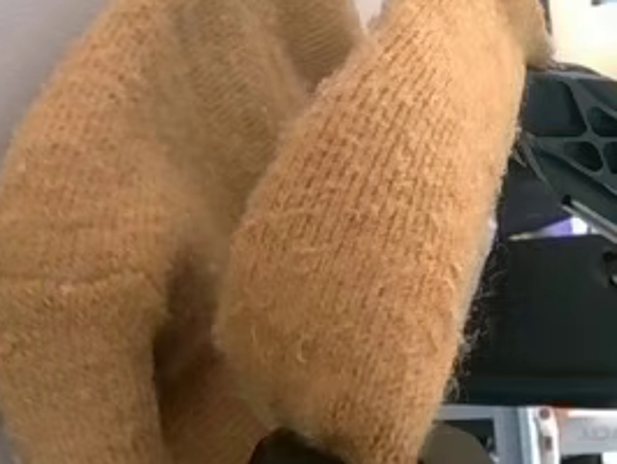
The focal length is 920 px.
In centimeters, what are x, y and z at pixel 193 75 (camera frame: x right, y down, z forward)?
(-1.6, -2.1, 12.8)

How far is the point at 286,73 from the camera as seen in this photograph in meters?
0.162

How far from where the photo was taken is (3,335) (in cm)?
8.8

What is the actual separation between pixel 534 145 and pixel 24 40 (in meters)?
0.150

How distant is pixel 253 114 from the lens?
0.481 feet

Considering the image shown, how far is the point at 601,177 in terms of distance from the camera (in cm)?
22.3

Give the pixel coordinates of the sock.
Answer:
[221,270]

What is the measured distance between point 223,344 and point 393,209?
2.0 centimetres

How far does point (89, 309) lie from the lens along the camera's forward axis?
0.290ft

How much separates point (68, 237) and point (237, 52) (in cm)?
6.2

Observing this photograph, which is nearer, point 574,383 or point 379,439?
point 379,439

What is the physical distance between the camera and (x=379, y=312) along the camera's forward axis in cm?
7.8

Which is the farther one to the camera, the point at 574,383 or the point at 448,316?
the point at 574,383

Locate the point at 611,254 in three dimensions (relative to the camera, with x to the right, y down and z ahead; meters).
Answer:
(0.084, 0.007, 0.260)

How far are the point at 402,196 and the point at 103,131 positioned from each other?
34 millimetres

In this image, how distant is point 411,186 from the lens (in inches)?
3.38

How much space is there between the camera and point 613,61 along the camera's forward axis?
14.06 inches

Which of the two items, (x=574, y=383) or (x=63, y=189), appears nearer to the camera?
(x=63, y=189)
